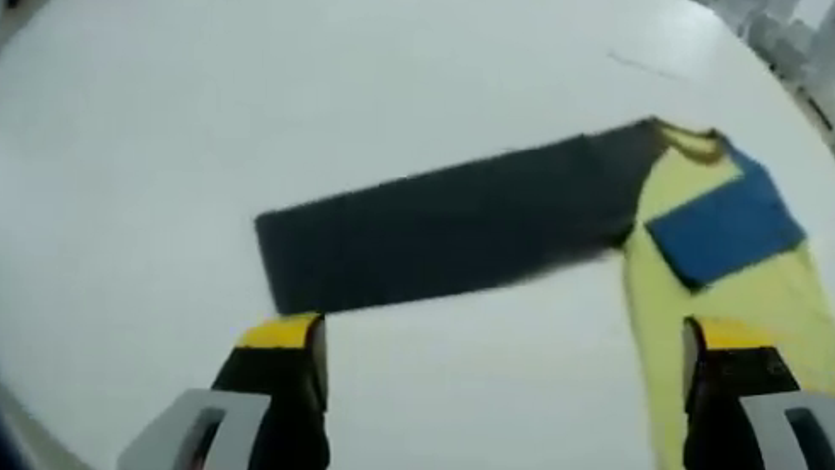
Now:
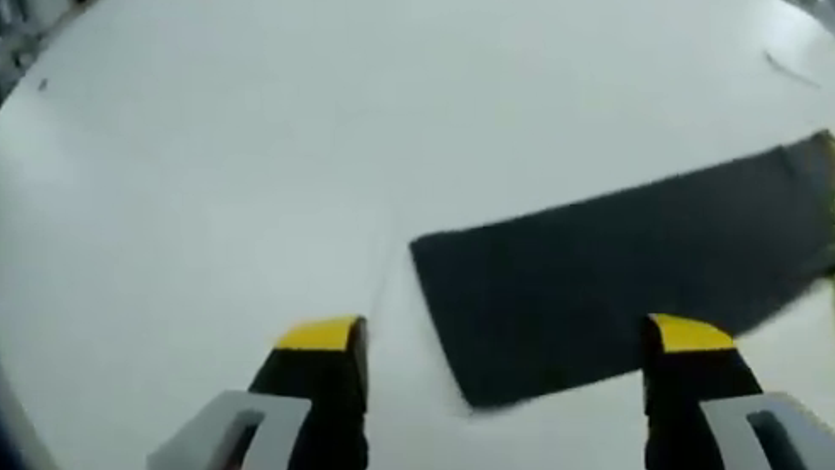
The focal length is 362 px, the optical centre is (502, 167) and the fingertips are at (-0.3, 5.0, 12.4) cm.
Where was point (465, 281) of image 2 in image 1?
[296, 253]
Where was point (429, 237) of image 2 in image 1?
[267, 215]
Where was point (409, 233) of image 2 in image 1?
[259, 216]
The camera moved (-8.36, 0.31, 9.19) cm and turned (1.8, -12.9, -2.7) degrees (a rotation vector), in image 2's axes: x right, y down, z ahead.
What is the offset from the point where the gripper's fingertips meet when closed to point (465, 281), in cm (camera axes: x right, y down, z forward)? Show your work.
In image 1: (296, 253)
Lens distortion: too large to triangulate
Depth by eye ≈ 16.2 cm
Right of the camera ≈ -1.7 cm
Down from the camera ≈ 5.3 cm
From the fingertips = (right, down, depth) − fingertips = (-1.7, 5.3, 16.2) − (-0.3, 5.0, 12.4) = (-1.4, 0.3, 3.8) cm
Between the fingers? no
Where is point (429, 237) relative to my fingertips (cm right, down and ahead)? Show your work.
In image 1: (267, 215)
Lens distortion: too large to triangulate
Depth by eye ≈ 17.5 cm
Right of the camera = (x − centre x) × depth / focal length = (429 − 502) × 17.5 / 362 = -3.5 cm
Down from the camera = (y − centre y) × depth / focal length = (237 − 167) × 17.5 / 362 = 3.4 cm
From the fingertips = (right, down, depth) − fingertips = (-3.5, 3.4, 17.5) − (-0.3, 5.0, 12.4) = (-3.2, -1.6, 5.1) cm
Between the fingers? no
